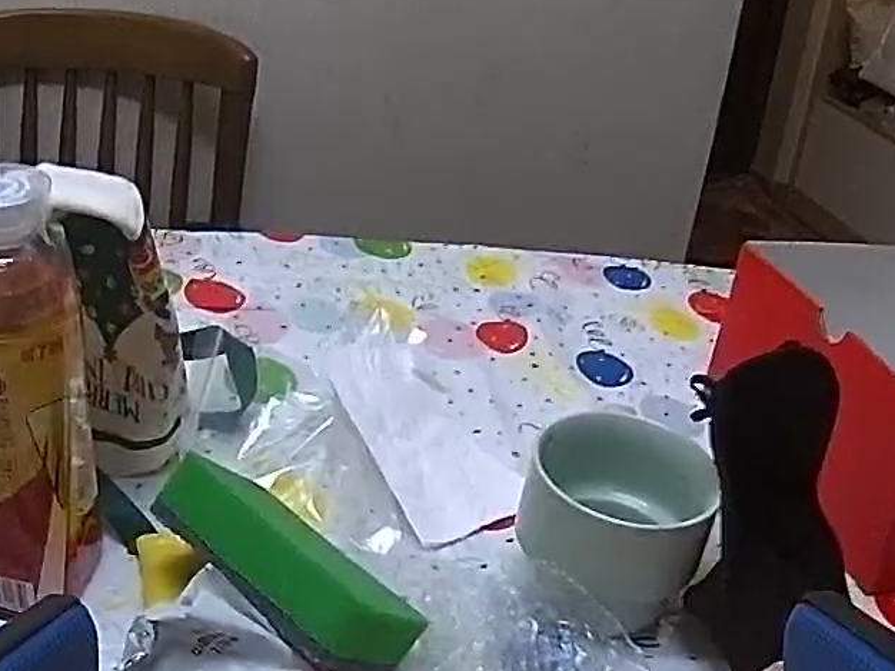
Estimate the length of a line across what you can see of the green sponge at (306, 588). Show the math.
Real size ~ 11.8 cm
Opposite edges: (167, 477), (399, 663)
Size in the image = sqrt((399 - 167)**2 + (663 - 477)**2) = 297 px
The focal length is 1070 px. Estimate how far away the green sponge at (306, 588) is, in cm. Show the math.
Depth = focal length * real size / size in the image = 1070 * 11.8 / 297 = 42.5 cm
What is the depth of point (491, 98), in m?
1.436
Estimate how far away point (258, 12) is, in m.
1.298
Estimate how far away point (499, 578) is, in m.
0.481
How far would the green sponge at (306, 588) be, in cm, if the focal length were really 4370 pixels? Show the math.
Depth = focal length * real size / size in the image = 4370 * 11.8 / 297 = 173.6 cm
